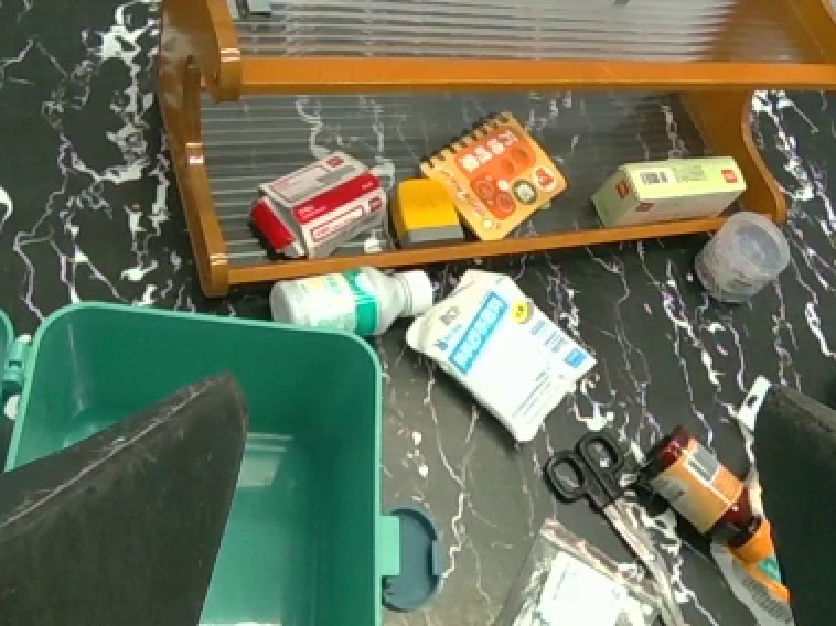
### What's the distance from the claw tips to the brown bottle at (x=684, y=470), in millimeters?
The fingertips are 447 mm from the brown bottle at (x=684, y=470).

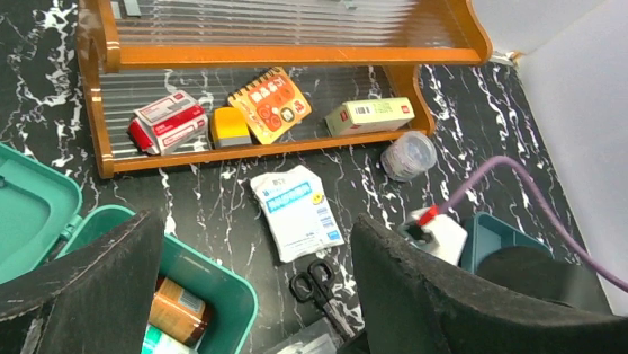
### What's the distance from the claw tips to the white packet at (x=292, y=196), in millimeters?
The fingertips are 400 mm from the white packet at (x=292, y=196).

